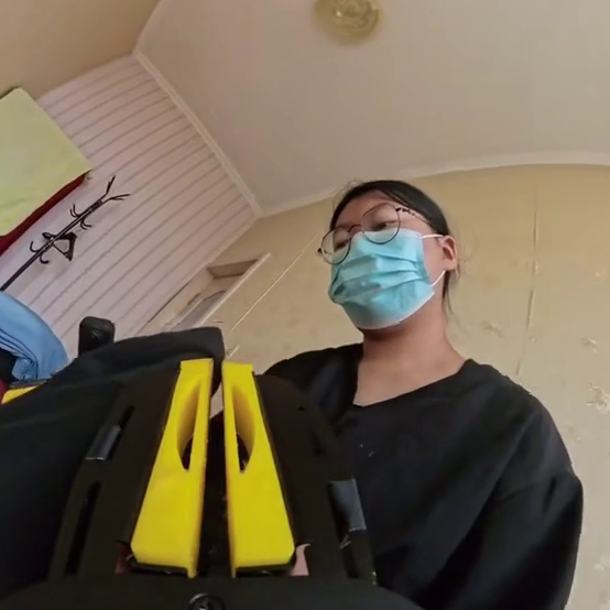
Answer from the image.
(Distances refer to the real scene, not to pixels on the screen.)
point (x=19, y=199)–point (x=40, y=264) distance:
0.7 meters
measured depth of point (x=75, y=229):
2.3 meters
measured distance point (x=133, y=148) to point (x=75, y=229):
1.1 meters
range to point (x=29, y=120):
1.8 meters
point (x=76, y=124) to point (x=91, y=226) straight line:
1.1 meters
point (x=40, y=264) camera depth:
2.2 meters
